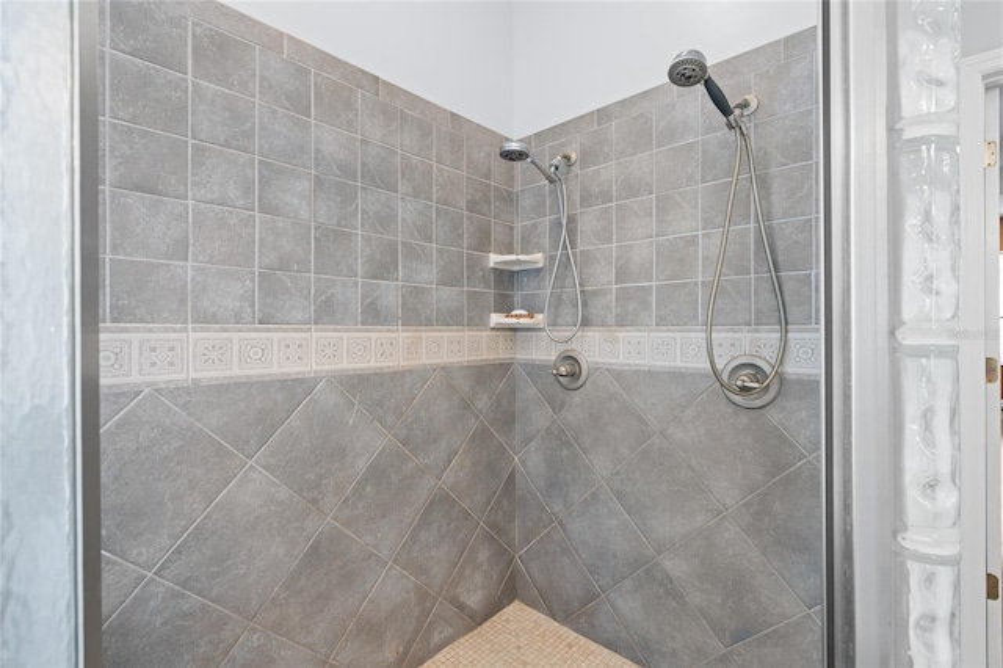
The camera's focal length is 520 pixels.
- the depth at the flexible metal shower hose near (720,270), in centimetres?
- 140.8 centimetres.
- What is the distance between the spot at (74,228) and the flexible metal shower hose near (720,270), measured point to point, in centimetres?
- 134.8 centimetres.
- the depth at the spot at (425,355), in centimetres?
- 161.2 centimetres.
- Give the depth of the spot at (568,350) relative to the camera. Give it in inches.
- 69.8 inches.
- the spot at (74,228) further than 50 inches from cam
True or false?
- False.
